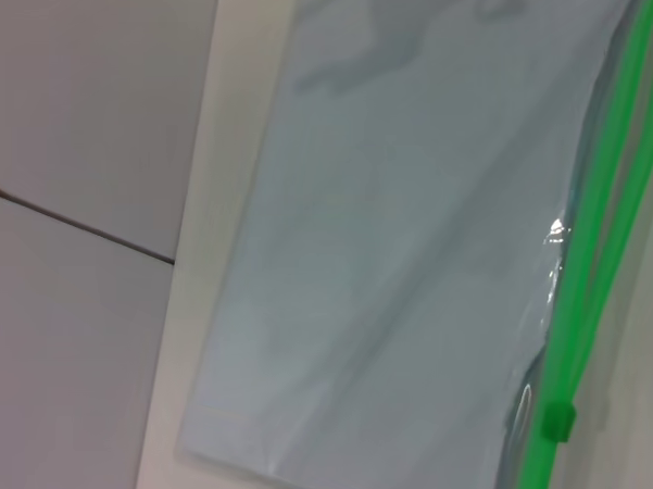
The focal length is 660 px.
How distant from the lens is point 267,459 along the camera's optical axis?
34.1 centimetres

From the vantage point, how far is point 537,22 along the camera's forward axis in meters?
0.325

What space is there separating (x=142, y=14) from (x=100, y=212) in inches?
5.84

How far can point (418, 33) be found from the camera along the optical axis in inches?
14.72

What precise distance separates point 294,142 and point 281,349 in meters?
0.131

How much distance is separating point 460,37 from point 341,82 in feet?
0.259

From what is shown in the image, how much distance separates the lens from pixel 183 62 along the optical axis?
0.482 m

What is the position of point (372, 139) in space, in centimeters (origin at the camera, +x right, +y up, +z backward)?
(2.5, 5.9, -37.0)

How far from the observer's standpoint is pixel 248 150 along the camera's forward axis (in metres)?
0.438

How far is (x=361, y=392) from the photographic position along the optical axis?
0.317m

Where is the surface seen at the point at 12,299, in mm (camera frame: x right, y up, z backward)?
(-167, -29, -354)

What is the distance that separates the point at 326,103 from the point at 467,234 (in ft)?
0.462

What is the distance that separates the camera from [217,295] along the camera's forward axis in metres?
0.408

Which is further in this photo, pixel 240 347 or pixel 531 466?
pixel 240 347

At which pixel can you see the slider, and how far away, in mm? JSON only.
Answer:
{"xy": [557, 423], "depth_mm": 255}

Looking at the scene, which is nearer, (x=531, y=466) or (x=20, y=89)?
(x=531, y=466)

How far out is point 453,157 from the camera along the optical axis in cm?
32.9

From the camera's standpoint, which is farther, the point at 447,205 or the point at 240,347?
the point at 240,347
